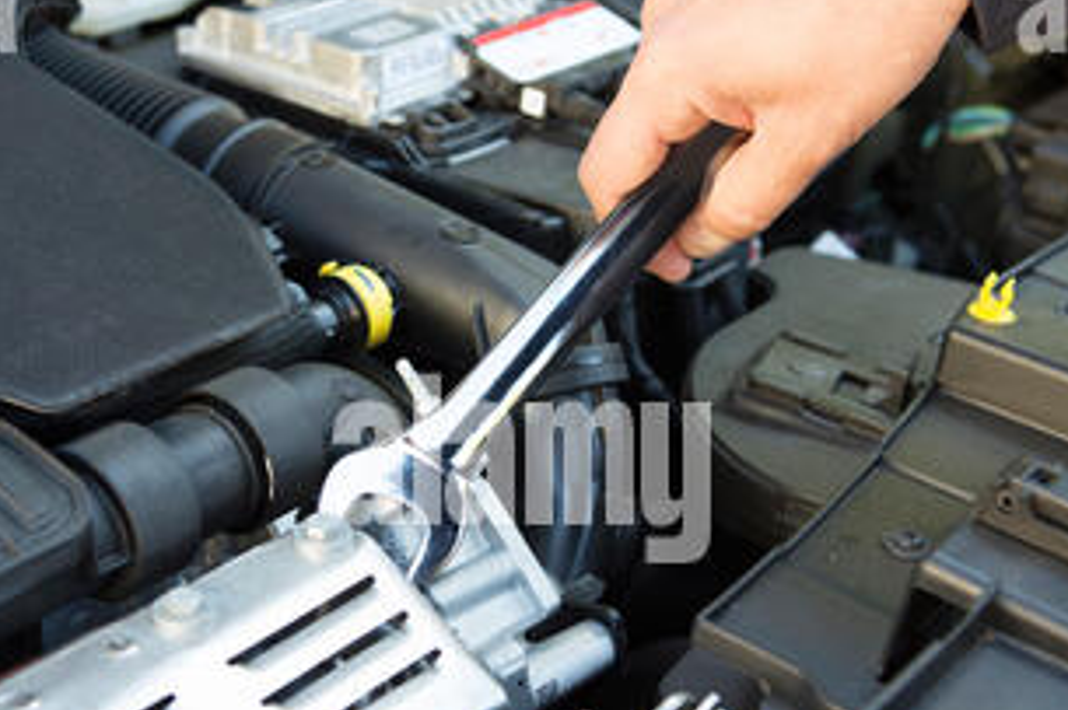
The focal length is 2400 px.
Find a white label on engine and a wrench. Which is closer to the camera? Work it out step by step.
White label on engine: at (555, 43), depth ≈ 122.9 cm
Wrench: at (509, 372), depth ≈ 89.2 cm
Depths: 89.2 < 122.9
Answer: wrench
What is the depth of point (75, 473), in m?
0.837
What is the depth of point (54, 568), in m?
0.808
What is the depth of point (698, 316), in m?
1.189
